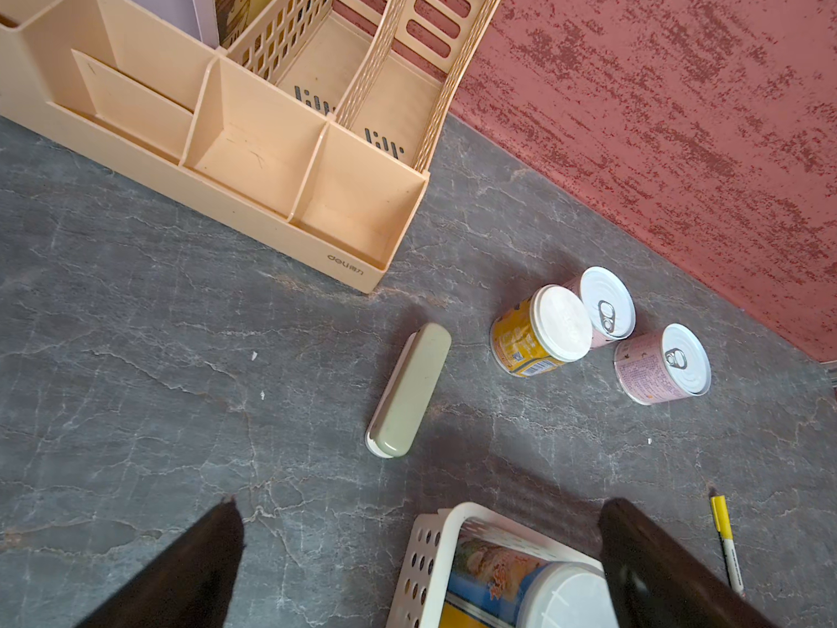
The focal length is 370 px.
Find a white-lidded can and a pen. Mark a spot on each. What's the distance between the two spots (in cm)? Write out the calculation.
White-lidded can: pixel (662, 362), depth ≈ 39.3 cm
Pen: pixel (721, 516), depth ≈ 42.0 cm
Offset across the image ≈ 18.8 cm
Depth offset = 42.0 - 39.3 = 2.7 cm
Distance = √(offset across the image² + depth offset²) = √(18.8² + 2.7²) = 19.0 cm
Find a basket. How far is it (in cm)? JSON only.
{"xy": [415, 585], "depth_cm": 24.0}
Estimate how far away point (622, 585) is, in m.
0.085
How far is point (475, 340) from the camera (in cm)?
37.6
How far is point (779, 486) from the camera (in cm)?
49.5
